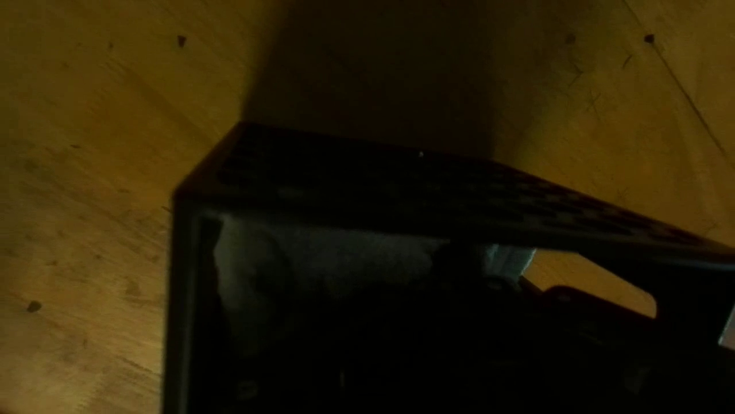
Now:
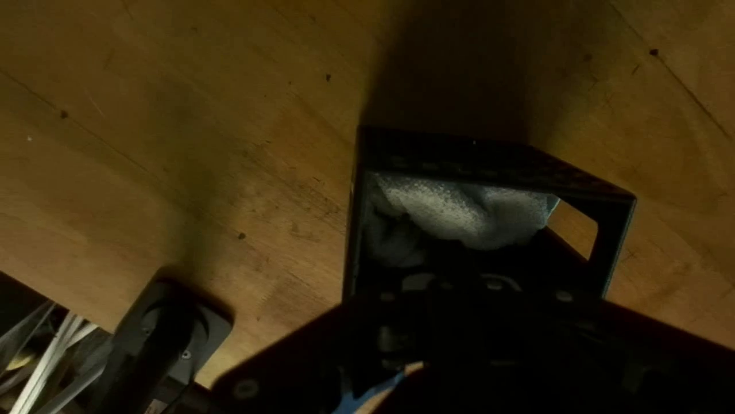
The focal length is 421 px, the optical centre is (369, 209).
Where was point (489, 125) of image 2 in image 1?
[438, 130]
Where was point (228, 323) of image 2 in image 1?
out of view
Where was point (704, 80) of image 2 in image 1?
[703, 81]
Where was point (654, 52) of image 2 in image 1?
[650, 38]
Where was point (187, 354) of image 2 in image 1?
out of view
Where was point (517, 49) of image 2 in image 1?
[477, 19]
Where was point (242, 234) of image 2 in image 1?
[35, 304]
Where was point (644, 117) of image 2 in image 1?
[634, 125]
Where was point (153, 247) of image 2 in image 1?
out of view
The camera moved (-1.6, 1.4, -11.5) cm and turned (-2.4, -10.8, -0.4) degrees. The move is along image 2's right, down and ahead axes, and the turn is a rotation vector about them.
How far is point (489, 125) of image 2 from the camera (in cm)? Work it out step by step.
Same point in image 1: (438, 130)
Lens distortion: small
Without the rotation = (438, 130) rotated by (2.4, 10.8, 0.4) degrees = (525, 108)
Parallax in x = 525 - 489 = 36 px
Pixels from centre = 525 - 369 = 156 px
Depth = (focal length * move right - pixels from centre * move ahead) / parallax = (421 * (-1.6) - 156 * (-11.5)) / 36 = (-673.6 - (-1794)) / 36 = 1120.4 / 36 = 31.1 cm
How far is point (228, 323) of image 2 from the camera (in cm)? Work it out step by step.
Same point in image 1: out of view, so can't triangulate
Depth ≈ 36.7 cm
